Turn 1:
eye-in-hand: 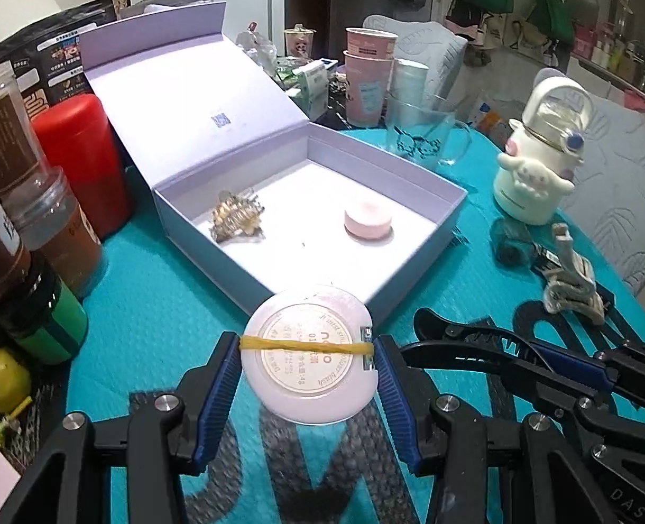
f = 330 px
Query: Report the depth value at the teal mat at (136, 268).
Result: ~28.1cm
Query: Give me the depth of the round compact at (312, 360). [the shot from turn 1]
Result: ~11.3cm
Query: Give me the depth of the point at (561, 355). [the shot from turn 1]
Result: ~12.7cm
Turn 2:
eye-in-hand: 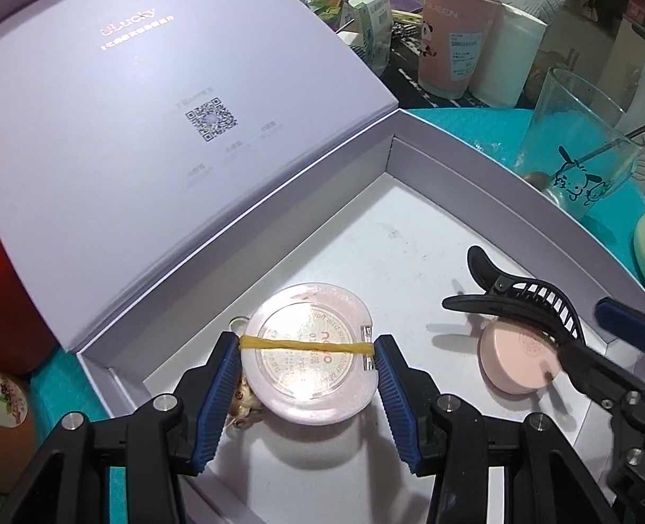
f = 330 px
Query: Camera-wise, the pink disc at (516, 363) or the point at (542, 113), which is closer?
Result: The pink disc at (516, 363)
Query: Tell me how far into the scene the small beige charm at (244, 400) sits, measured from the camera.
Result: ~11.8cm
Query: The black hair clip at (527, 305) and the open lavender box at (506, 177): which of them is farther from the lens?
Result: The open lavender box
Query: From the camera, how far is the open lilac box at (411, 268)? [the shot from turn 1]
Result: ~25.1cm
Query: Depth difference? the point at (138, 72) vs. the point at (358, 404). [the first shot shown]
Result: ~19.8cm
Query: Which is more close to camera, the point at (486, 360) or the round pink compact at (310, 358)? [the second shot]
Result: The round pink compact at (310, 358)
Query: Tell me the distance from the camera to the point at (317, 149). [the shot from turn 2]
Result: ~15.4cm
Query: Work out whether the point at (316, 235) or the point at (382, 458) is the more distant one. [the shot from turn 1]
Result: The point at (316, 235)
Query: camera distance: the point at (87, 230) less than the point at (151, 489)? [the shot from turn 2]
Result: No
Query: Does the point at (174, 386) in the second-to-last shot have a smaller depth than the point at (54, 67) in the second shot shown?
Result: No
